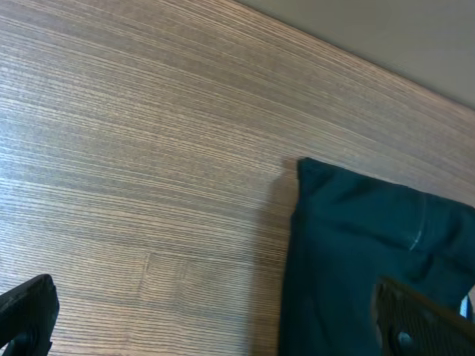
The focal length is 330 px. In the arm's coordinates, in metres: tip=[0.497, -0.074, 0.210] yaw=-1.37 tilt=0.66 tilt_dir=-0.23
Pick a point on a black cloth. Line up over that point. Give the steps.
Black cloth: pixel (377, 229)
Spot straight below the gripper: (142, 242)
Gap right in the picture ≈ 0.257 m
Gap up in the picture ≈ 0.013 m
Picture right, in the arm's axes = (cos(yaw), sin(yaw)) = (cos(-1.37), sin(-1.37)) = (0.199, -0.980)
Picture up, in the arm's axes = (-sin(yaw), cos(yaw)) = (0.980, 0.199)
Move = gap right · picture right + gap up · picture up = 0.257 · (0.199, -0.980) + 0.013 · (0.980, 0.199) = (0.064, -0.249) m
Goal = tip + move = (0.497, -0.074) + (0.064, -0.249) = (0.561, -0.323) m
Length of the move = √(0.064² + (-0.249)²) = 0.257 m
Already lined up (within 0.02 m)? 0.257 ≥ 0.02, so no
